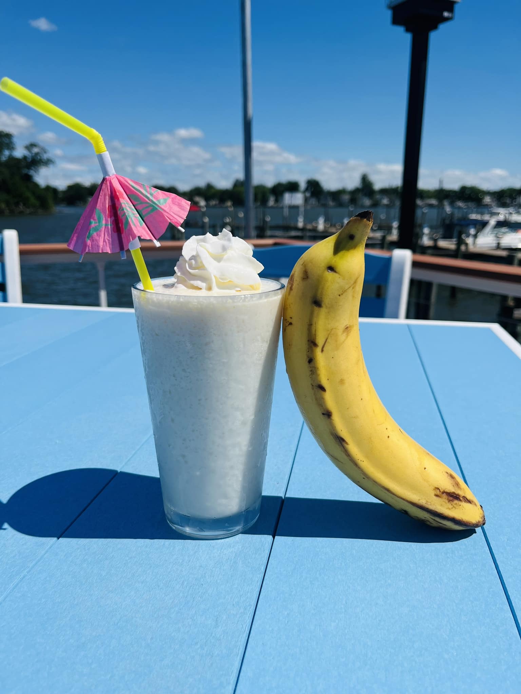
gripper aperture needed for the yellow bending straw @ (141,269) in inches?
0.2 inches
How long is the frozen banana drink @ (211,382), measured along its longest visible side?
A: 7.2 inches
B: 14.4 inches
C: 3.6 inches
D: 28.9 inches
A
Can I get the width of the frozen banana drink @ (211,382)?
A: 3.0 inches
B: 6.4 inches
A
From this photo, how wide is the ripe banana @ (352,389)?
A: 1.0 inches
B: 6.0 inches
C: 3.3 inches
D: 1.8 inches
D
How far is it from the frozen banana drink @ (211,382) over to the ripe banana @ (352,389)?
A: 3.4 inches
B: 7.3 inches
A
